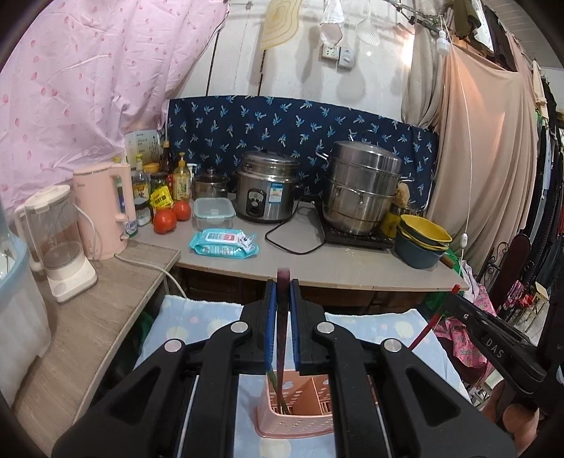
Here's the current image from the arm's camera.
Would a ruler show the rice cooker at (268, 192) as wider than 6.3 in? Yes.
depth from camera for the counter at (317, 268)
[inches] ~24.9 in.
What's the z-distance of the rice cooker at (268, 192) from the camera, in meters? ~0.781 m.
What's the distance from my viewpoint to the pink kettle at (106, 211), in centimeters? ~41.5 cm.
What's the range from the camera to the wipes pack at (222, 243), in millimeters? ~605 mm.
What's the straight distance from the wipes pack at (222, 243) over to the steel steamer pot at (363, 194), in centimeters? ~48.2 cm.
